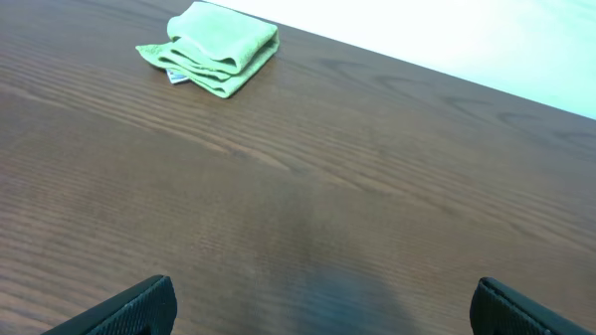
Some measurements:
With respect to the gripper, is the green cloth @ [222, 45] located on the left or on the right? left
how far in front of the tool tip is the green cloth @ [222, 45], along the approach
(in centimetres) 35 centimetres
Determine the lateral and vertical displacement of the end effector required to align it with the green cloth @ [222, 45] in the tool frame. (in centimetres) left: 12 centimetres, up: 5 centimetres
